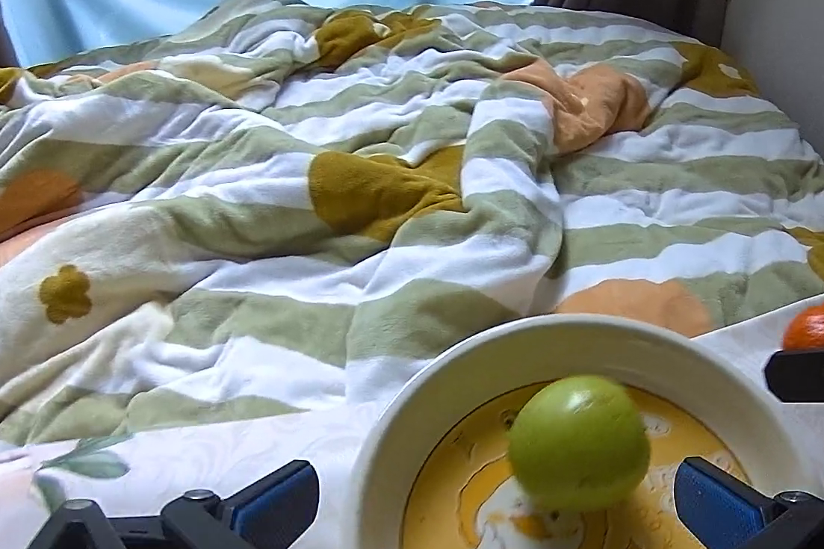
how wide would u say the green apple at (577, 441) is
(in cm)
approx. 5.1 cm
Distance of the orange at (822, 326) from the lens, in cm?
approx. 17.3 cm
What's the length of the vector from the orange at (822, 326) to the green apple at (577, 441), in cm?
approx. 9.8 cm
